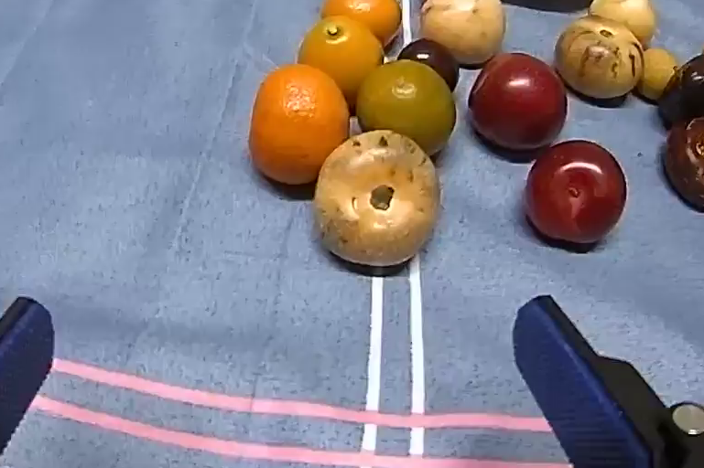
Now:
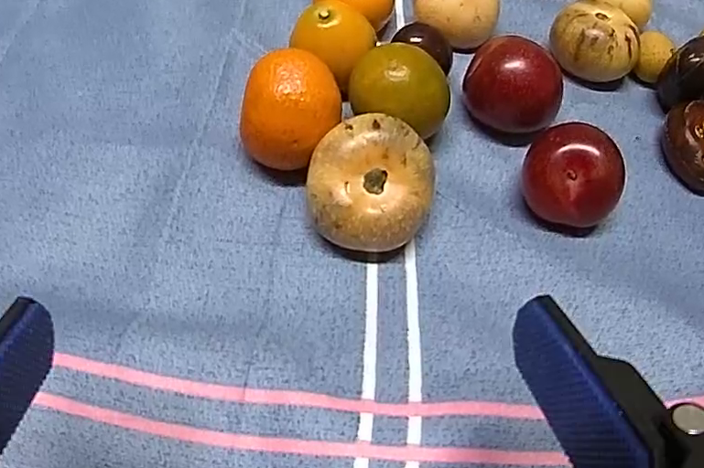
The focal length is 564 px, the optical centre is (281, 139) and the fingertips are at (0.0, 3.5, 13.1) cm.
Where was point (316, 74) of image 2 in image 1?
[324, 90]
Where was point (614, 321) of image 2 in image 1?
[613, 336]
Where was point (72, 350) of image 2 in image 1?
[83, 359]
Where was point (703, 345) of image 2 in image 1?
[700, 360]
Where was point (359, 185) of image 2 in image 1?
[366, 202]
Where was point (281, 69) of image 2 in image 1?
[290, 86]
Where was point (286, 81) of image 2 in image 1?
[295, 98]
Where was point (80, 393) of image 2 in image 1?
[89, 401]
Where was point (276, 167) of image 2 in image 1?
[285, 181]
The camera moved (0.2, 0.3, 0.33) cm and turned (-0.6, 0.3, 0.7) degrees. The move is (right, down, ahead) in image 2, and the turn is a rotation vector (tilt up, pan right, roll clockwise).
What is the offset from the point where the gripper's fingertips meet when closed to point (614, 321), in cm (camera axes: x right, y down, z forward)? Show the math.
Match in image 1: (613, 336)
Lens distortion: too large to triangulate
Depth by eye ≈ 15.5 cm
Right of the camera ≈ 11.0 cm
Down from the camera ≈ 6.0 cm
Offset = (right, down, depth) - fingertips = (11.0, 6.0, 15.5) - (0.0, 3.5, 13.1) = (11.0, 2.5, 2.4) cm
Is that point where the fingertips would close? no
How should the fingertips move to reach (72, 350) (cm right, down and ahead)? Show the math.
Match in image 1: (83, 359)
Lens distortion: too large to triangulate
Depth by eye ≈ 16.2 cm
Right of the camera ≈ -6.7 cm
Down from the camera ≈ 6.8 cm
Offset = (right, down, depth) - fingertips = (-6.7, 6.8, 16.2) - (0.0, 3.5, 13.1) = (-6.7, 3.3, 3.1) cm
Is that point where the fingertips would close? no
